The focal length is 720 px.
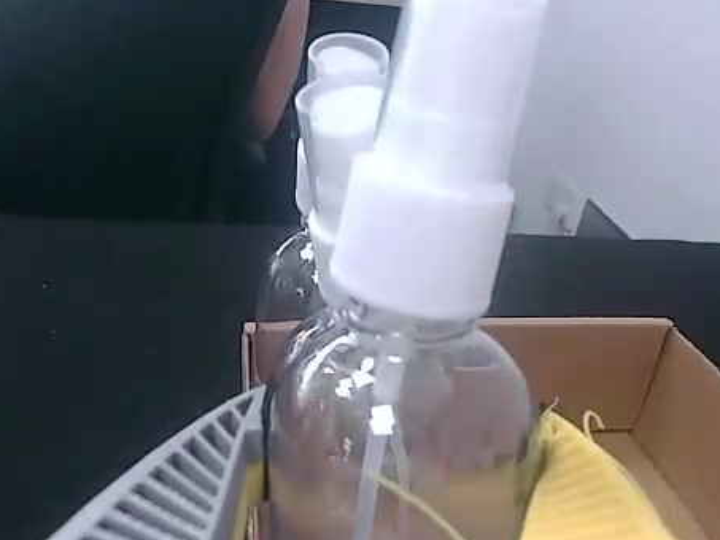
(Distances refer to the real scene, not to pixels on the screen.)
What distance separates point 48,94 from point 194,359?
337mm

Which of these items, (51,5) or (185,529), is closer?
(185,529)

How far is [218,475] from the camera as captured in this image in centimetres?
10.4

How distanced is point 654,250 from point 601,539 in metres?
0.415

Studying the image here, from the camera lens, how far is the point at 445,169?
88mm

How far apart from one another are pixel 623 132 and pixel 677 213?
0.619 feet

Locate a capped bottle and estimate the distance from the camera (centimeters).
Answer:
(398,423), 9.9 centimeters

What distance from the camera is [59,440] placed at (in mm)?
259

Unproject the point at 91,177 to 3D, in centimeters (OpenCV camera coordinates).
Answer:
(-23.1, -8.0, 62.0)

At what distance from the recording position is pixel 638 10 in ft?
3.701

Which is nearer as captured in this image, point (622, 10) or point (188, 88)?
point (188, 88)

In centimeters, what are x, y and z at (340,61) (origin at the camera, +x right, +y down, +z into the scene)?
(-0.4, -4.0, 13.8)

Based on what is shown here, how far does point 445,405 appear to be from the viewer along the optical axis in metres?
0.100

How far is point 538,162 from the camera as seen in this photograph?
145.4 centimetres

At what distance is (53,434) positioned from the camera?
0.858 ft

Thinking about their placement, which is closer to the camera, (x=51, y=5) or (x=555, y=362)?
(x=555, y=362)

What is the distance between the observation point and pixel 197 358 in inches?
12.25
